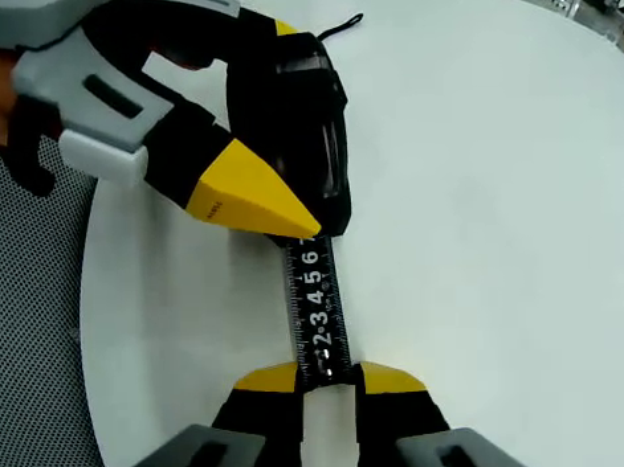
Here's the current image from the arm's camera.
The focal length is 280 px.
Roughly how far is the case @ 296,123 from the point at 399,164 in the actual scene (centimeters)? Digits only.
8.8
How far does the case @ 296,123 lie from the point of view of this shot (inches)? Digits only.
3.8
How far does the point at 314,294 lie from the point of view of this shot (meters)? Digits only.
0.122
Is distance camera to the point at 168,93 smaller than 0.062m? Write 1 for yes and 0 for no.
0
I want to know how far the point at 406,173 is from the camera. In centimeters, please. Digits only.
15.9
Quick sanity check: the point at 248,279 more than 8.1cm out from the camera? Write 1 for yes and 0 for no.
1
